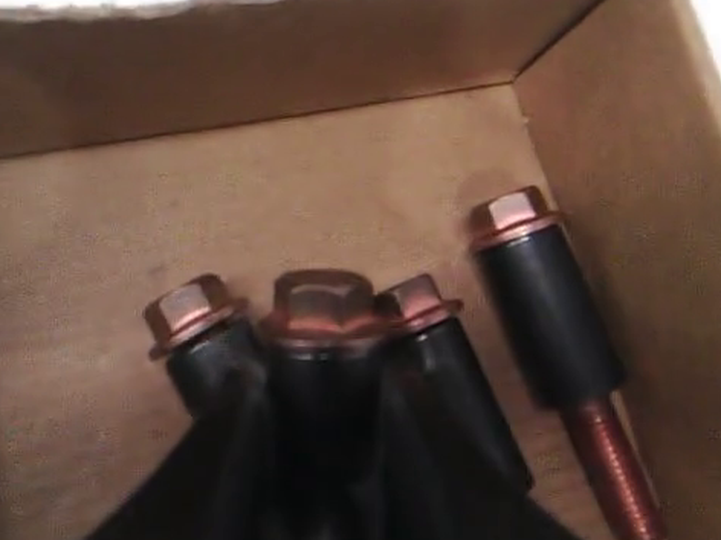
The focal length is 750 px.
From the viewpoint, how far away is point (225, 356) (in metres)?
0.14

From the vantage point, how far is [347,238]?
0.17 m

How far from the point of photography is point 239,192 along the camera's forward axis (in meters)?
0.16

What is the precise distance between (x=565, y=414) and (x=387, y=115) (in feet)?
0.25

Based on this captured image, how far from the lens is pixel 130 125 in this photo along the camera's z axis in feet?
0.50

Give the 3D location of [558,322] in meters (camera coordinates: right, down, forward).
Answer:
(0.040, 0.011, 0.159)

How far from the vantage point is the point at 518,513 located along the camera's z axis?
80 mm

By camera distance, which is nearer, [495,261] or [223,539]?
[223,539]

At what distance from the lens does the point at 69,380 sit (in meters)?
0.15

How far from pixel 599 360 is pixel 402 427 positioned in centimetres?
7.6

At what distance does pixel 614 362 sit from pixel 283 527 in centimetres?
8.4

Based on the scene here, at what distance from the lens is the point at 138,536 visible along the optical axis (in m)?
0.07

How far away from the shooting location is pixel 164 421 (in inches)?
5.90

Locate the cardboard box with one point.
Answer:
[211, 63]

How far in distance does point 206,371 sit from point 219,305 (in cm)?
1.3

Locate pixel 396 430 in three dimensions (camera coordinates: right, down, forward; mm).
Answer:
(5, 21, 100)

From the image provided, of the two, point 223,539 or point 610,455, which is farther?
point 610,455
